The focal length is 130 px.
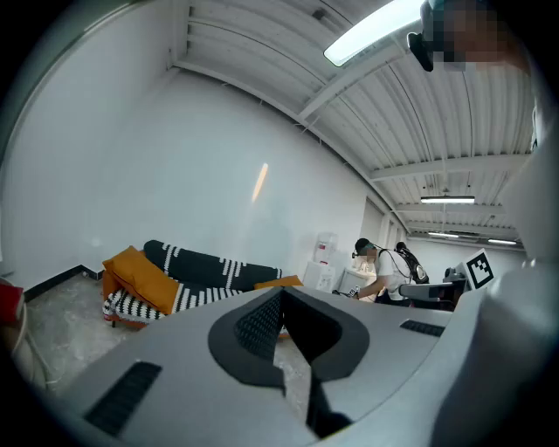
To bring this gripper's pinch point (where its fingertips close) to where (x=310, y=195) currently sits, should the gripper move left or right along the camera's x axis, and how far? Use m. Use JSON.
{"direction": "right", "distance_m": 0.428}

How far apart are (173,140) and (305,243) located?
2.073 metres

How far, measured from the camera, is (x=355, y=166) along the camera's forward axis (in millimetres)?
2137

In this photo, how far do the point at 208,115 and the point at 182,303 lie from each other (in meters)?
1.913

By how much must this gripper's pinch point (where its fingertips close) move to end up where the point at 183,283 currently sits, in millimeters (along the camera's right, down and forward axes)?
(-931, 527, 917)

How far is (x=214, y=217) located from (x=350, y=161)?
2327 mm

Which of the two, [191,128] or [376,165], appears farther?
[376,165]

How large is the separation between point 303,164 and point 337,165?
2.586 ft

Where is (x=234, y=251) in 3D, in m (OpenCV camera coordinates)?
(-0.517, 0.319, 1.417)

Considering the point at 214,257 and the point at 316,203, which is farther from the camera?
the point at 316,203

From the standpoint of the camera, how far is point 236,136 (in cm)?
135.6

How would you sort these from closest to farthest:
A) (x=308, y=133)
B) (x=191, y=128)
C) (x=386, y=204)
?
1. (x=191, y=128)
2. (x=308, y=133)
3. (x=386, y=204)

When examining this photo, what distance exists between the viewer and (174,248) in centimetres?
108.4

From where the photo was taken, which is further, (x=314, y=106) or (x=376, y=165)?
(x=376, y=165)

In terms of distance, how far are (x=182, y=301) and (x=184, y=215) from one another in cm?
81.8

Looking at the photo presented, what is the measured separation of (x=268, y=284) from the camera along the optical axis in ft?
4.461

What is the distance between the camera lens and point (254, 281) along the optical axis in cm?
141.7

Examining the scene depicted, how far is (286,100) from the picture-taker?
1.394 m

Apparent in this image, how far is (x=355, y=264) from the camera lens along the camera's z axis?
261.6cm

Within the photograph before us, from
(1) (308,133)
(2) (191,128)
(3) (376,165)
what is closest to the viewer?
(2) (191,128)

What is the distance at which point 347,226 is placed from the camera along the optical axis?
7.535ft

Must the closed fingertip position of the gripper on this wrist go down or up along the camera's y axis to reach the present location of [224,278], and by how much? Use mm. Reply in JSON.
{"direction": "down", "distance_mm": 531}

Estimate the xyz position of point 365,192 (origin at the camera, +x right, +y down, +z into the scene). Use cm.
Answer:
(189.0, -67.4, 260.0)

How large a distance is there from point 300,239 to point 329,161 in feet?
4.688

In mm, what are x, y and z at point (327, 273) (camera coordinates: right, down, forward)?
(642, 693, 1663)

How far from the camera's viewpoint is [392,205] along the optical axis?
301.9cm

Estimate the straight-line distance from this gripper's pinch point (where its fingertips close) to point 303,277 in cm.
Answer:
193.7
